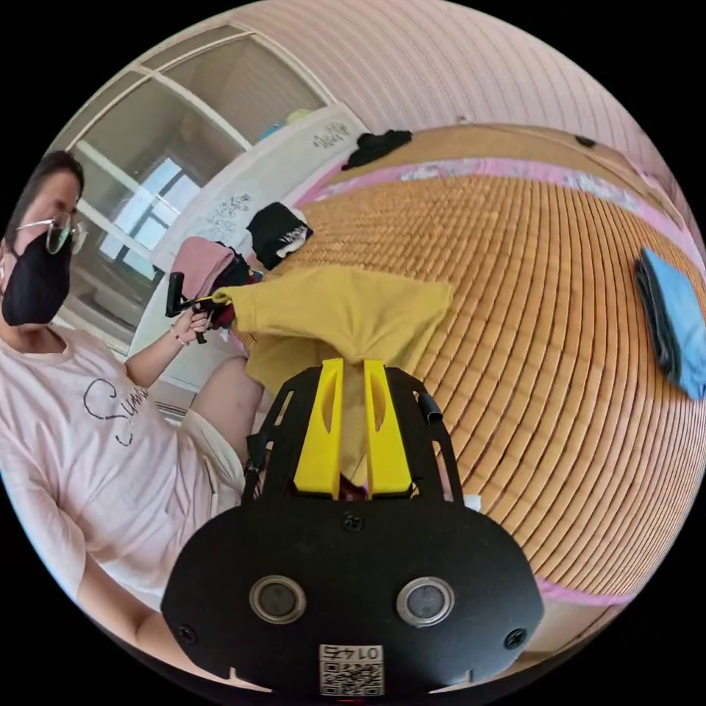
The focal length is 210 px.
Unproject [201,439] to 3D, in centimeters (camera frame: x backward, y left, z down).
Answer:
(-40.5, 38.0, 19.5)

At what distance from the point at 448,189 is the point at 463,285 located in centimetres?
42.9

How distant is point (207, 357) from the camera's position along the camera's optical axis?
53.58 inches

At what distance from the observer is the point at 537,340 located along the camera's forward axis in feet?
0.743

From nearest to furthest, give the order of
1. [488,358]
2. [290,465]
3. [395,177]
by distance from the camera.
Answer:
[290,465], [488,358], [395,177]

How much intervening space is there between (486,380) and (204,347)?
66.62 inches

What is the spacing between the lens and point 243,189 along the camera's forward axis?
0.932 metres

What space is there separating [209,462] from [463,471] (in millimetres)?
507

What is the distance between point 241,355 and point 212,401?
21.5 centimetres

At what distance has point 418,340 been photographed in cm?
31.2

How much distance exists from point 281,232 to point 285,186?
2.668ft

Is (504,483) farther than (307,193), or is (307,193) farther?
(307,193)

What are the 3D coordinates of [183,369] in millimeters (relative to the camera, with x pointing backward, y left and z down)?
(-1259, 1314, 70)

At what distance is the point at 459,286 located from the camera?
0.330 m

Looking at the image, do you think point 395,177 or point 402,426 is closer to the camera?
point 402,426

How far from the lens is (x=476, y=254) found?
33.5cm

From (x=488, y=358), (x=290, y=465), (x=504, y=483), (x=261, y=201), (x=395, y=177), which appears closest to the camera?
(x=290, y=465)

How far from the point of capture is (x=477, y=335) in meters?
0.280

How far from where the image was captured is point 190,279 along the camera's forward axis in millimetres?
646

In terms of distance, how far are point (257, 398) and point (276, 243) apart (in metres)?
0.598

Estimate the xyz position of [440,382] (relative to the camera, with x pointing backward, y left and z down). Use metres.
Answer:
(-0.285, -0.125, 0.033)

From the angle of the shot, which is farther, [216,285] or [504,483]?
[216,285]

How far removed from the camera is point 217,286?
0.692 metres
